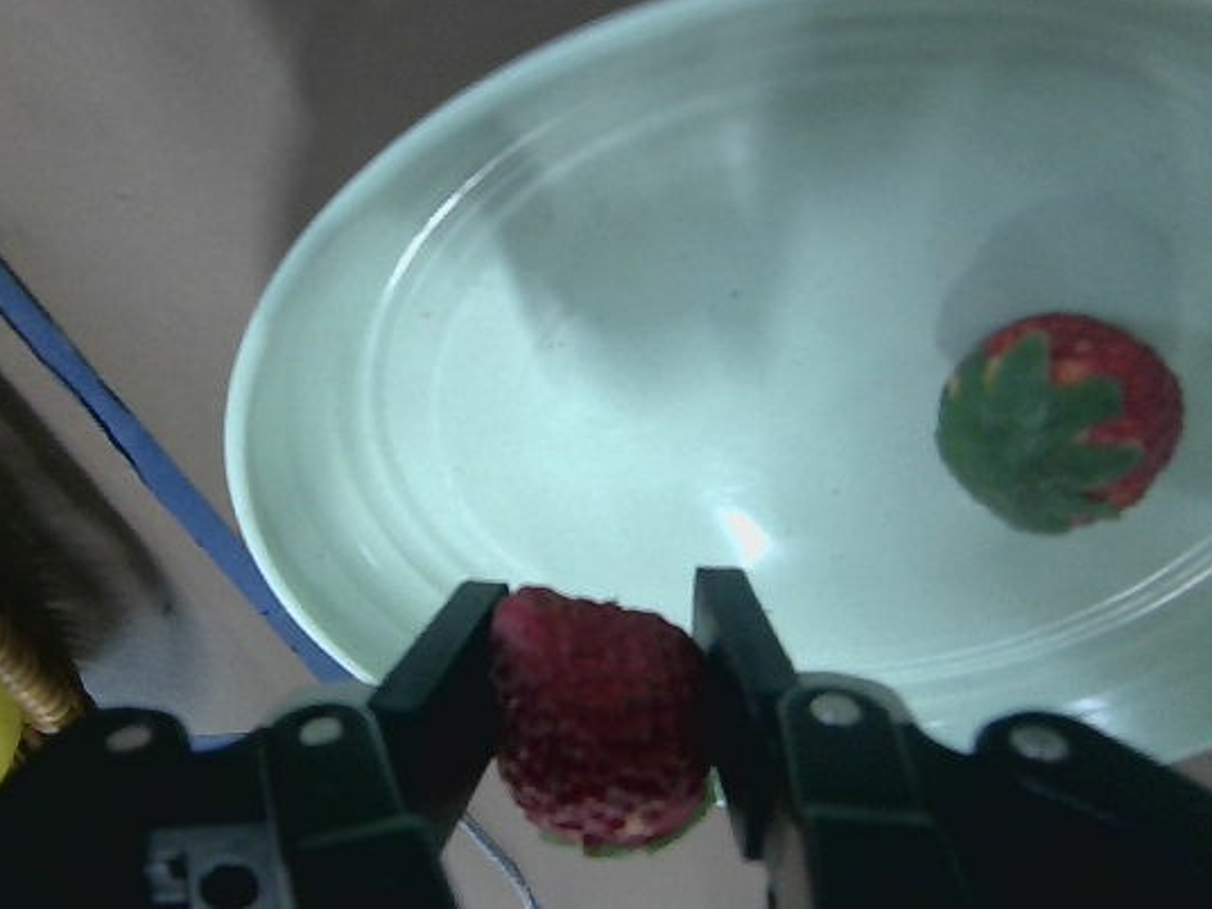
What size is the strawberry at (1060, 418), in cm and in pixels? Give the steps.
Actual size ≈ 3.0 cm
Edges: (993, 508), (1125, 333)
Size in the image = √((1125 − 993)² + (508 − 333)²) = 219 px
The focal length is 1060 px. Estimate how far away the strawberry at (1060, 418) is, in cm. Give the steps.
Depth = focal length × actual size ÷ size in the image = 1060 × 3.0 ÷ 219 = 14.5 cm
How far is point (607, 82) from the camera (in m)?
0.122
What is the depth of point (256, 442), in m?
0.165
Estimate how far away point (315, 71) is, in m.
0.145
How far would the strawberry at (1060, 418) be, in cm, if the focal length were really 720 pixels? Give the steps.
Depth = focal length × actual size ÷ size in the image = 720 × 3.0 ÷ 219 = 9.9 cm
